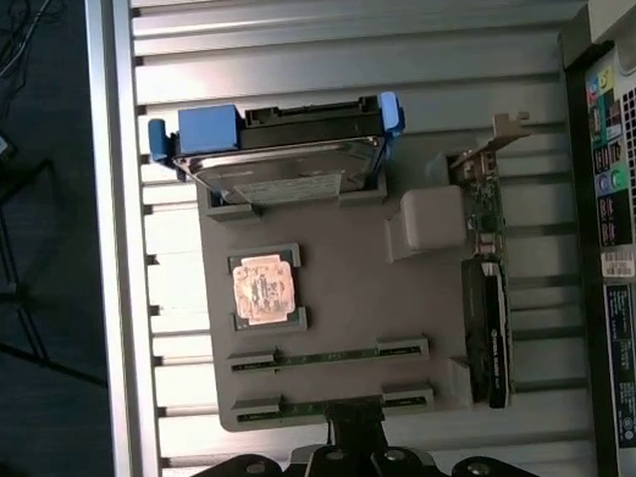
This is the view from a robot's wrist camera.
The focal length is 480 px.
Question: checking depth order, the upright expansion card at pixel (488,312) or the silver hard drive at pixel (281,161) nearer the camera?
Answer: That would be the silver hard drive.

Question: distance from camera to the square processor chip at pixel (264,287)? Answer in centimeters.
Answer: The square processor chip at pixel (264,287) sits about 35.3 centimeters away.

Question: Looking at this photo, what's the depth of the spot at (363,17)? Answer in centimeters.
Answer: Estimated at 38.7 centimeters.

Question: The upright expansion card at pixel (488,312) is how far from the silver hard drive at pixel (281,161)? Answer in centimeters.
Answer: Best guess: 15.6 centimeters.

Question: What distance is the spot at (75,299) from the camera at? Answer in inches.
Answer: It's roughly 48.5 inches from the lens.

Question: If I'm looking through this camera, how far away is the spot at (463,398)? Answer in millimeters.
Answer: Roughly 330 millimeters.

